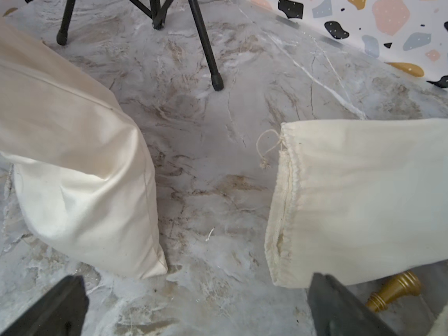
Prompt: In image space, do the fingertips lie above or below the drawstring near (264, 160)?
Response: below

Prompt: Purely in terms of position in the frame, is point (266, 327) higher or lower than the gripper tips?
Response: lower

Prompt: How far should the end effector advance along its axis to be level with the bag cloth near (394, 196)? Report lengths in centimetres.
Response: about 15.6 centimetres

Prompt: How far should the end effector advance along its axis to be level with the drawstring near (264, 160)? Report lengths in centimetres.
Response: about 25.5 centimetres

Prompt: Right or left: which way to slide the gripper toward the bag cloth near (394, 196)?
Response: right

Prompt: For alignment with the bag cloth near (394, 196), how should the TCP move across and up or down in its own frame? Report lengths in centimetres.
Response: 19.9 centimetres to the right, 8.2 centimetres down

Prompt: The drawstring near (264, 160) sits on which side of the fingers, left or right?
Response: right

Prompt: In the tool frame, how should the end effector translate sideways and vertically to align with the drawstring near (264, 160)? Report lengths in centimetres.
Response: 8.8 centimetres to the right, 10.2 centimetres down

